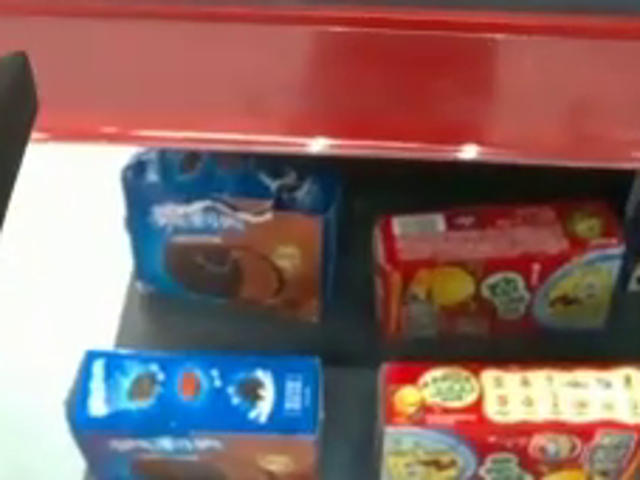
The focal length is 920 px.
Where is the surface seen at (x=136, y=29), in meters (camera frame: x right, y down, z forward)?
(-0.049, -0.056, 0.242)

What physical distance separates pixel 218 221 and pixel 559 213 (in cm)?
21.5

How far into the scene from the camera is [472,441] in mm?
521

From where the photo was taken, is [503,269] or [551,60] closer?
[551,60]

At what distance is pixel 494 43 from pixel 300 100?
5.4cm

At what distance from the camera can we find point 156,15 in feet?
0.787

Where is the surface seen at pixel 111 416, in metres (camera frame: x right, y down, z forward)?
(-0.113, 0.094, 0.513)

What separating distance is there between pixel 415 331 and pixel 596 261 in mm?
125

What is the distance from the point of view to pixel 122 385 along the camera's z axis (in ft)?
1.709

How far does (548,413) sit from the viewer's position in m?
0.511

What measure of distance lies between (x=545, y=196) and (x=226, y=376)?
9.44 inches

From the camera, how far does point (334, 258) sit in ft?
2.133

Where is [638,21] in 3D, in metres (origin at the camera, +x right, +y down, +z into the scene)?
(0.083, -0.057, 0.235)

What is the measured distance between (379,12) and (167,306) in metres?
0.439

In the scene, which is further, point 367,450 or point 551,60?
point 367,450

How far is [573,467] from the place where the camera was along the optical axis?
1.766ft

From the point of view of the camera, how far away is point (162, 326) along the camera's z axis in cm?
63.8

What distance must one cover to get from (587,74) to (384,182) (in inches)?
15.25

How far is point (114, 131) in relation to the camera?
25.9 cm

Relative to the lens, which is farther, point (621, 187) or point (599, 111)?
point (621, 187)

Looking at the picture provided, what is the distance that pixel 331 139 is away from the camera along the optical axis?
25.5 cm
